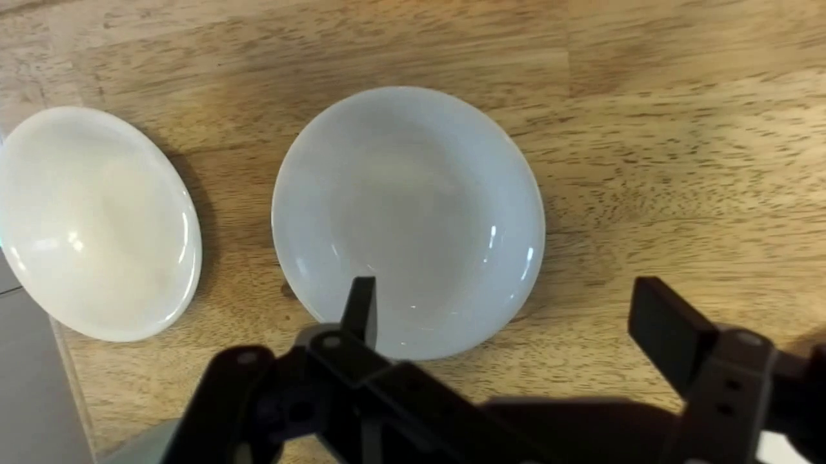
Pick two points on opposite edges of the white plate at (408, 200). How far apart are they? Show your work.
Real size ≈ 13.6 cm
Edge pixels: (286, 155), (532, 285)
Apparent size = √((532 − 286)² + (285 − 155)²) = 278 px
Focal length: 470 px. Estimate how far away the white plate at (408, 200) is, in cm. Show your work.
Depth = focal length × real size / apparent size = 470 × 13.6 / 278 = 23.0 cm
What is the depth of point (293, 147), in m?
0.232
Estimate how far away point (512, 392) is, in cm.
27.7
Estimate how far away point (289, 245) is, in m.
0.250
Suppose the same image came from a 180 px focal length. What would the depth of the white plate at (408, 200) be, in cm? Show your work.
Depth = focal length × real size / apparent size = 180 × 13.6 / 278 = 8.8 cm
